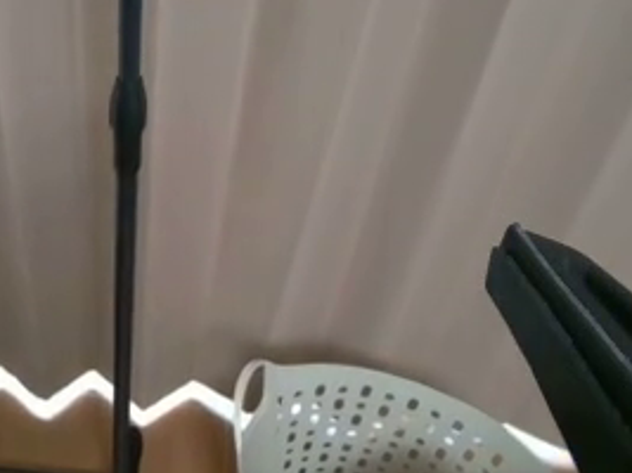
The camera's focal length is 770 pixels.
the point at [349, 422] depth estimate (cm) = 125
straight-line distance the point at [387, 223] to the point at [292, 445] (cm) = 40
farther from camera (the point at [65, 169] vs the point at [292, 445]) = point at [292, 445]
farthest of the point at [623, 150] and the point at [69, 443] = point at [69, 443]
distance camera to the point at [57, 277] (cm) = 120
point-to-point distance the point at [57, 277]–the point at [623, 150] (cm) = 83
the point at [387, 223] distance from lens (cm) = 116
